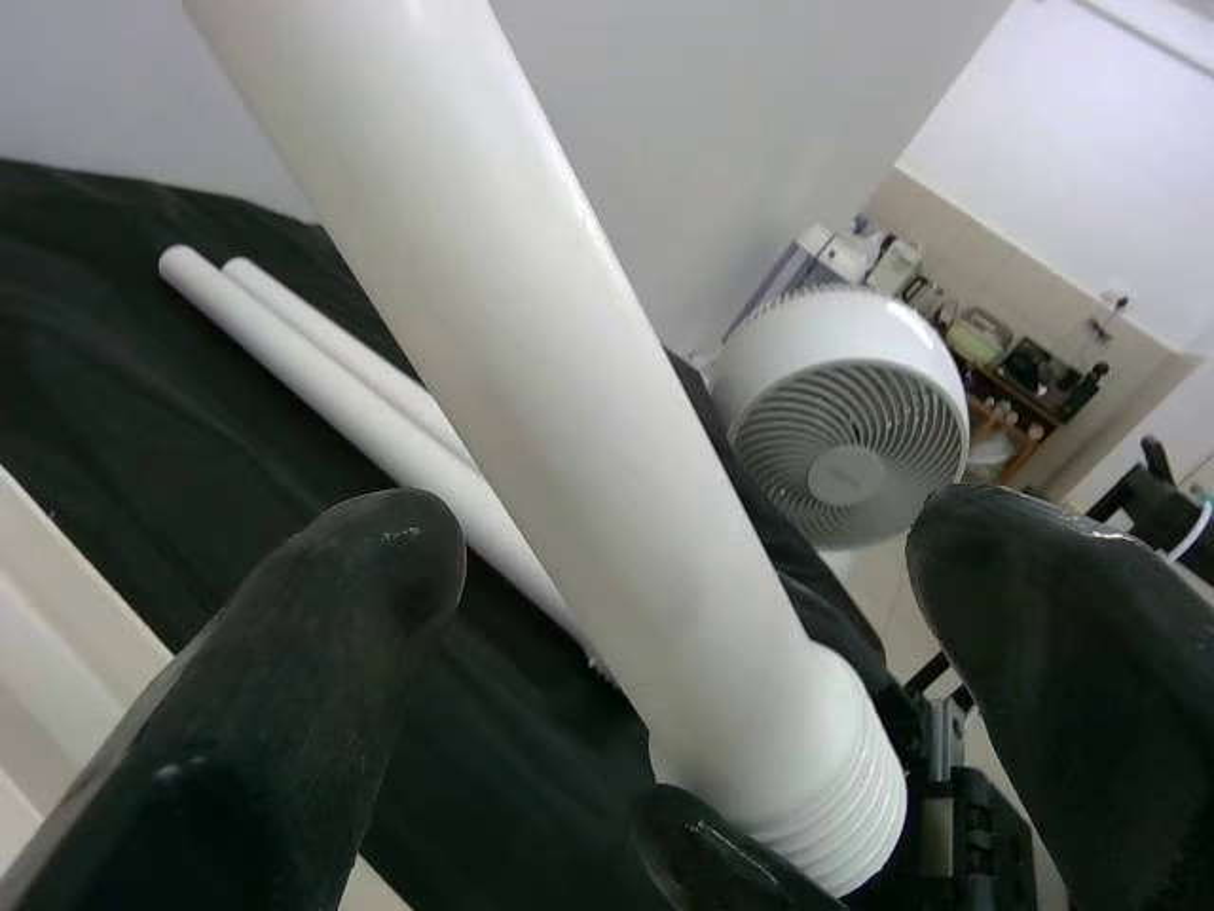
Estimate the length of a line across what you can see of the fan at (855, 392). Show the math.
Actual span: about 22.7 cm
Edges: (762, 486), (926, 322)
Span in the image = sqrt((926 - 762)^2 + (486 - 322)^2) = 232 px
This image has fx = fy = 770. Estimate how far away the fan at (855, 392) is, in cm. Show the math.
Distance from the camera = focal length * actual span / span in the image = 770 * 22.7 / 232 = 75.3 cm
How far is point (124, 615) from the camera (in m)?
0.275
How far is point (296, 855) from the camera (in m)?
0.062
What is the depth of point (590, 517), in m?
0.119
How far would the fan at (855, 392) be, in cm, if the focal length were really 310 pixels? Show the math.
Distance from the camera = focal length * actual span / span in the image = 310 * 22.7 / 232 = 30.3 cm
